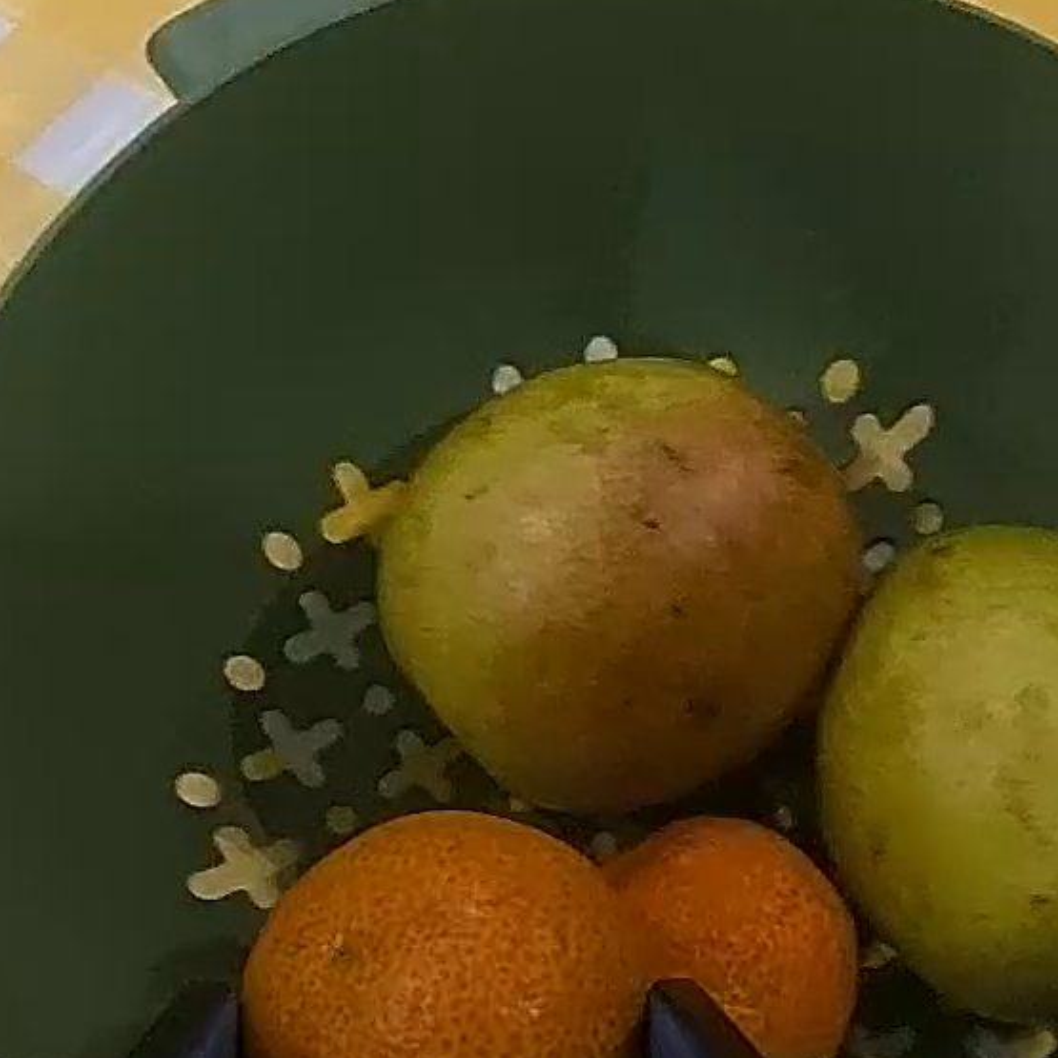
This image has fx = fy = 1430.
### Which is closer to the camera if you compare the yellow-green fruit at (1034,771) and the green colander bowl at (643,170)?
That would be the yellow-green fruit.

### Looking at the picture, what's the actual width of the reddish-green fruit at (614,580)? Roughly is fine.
The reddish-green fruit at (614,580): about 6 centimeters.

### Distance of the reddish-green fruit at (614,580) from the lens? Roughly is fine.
The depth is 18 centimeters.

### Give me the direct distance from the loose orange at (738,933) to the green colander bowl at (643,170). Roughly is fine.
~11 centimeters

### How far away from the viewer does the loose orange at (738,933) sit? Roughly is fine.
Roughly 18 centimeters.

